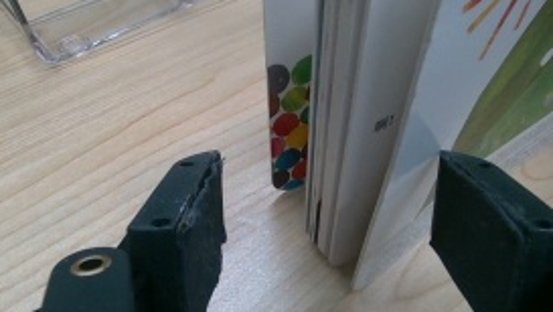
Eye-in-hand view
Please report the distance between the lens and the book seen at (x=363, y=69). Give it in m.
0.088 m.

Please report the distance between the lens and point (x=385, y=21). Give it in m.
0.076 m.

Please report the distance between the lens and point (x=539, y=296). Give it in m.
0.068 m.

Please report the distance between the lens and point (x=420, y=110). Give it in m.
0.084 m.

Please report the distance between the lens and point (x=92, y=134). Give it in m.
0.186 m.

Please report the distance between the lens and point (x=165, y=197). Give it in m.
0.082 m.

